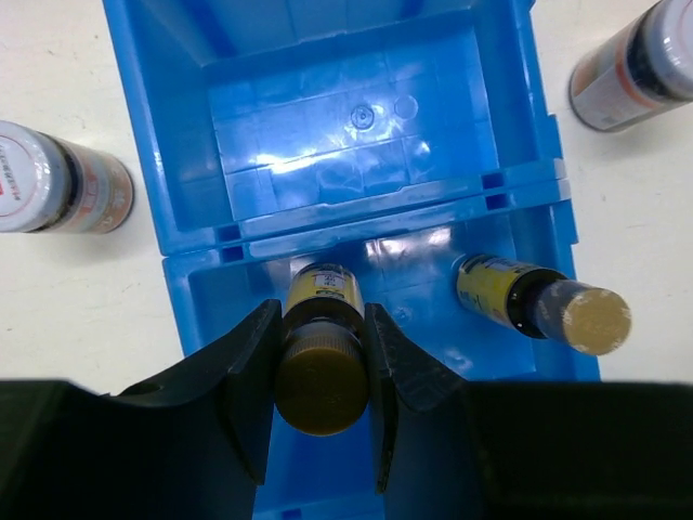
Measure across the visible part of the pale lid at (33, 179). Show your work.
Physical size ≈ 5.3 cm
Edge pixels: (33, 132), (33, 229)
Apparent size = 229 − 132 = 97 px
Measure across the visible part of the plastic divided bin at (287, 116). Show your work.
Physical size ≈ 23.9 cm
Edge pixels: (134, 128), (535, 54)
Apparent size = √((535 − 134)² + (128 − 54)²) = 408 px
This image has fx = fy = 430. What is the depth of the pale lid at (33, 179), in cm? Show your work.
Depth = focal length × physical size / apparent size = 430 × 5.3 / 97 = 23.5 cm
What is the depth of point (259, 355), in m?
0.099
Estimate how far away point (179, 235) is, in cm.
21.5
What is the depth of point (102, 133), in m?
0.321
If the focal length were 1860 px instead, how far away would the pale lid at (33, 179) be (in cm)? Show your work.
Depth = focal length × physical size / apparent size = 1860 × 5.3 / 97 = 101.6 cm
